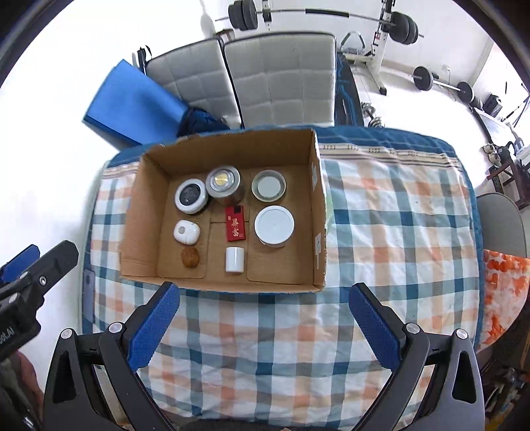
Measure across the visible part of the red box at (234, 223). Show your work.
Physical size ≈ 6.8 cm
Edge pixels: (233, 205), (236, 241)
Apparent size = √((236 - 233)² + (241 - 205)²) = 36 px
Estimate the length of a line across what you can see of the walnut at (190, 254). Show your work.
Physical size ≈ 4.1 cm
Edge pixels: (190, 246), (190, 268)
Apparent size = 268 - 246 = 22 px
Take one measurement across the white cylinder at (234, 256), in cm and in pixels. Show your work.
Physical size ≈ 4.4 cm
Edge pixels: (234, 272), (235, 247)
Apparent size = √((235 - 234)² + (272 - 247)²) = 25 px
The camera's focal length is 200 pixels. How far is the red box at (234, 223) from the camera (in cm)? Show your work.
Distance = focal length × physical size / apparent size = 200 × 6.8 / 36 = 37.8 cm
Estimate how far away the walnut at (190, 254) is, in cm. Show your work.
Distance = focal length × physical size / apparent size = 200 × 4.1 / 22 = 37.3 cm
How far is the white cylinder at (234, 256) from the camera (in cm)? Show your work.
Distance = focal length × physical size / apparent size = 200 × 4.4 / 25 = 35.2 cm
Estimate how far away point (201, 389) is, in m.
0.30
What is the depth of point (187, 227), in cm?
37.2
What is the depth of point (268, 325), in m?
0.33
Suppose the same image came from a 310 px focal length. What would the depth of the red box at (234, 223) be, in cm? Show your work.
Distance = focal length × physical size / apparent size = 310 × 6.8 / 36 = 58.6 cm
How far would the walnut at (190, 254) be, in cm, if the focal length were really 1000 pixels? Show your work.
Distance = focal length × physical size / apparent size = 1000 × 4.1 / 22 = 186.4 cm
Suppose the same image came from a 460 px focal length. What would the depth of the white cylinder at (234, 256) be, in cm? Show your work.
Distance = focal length × physical size / apparent size = 460 × 4.4 / 25 = 81.0 cm
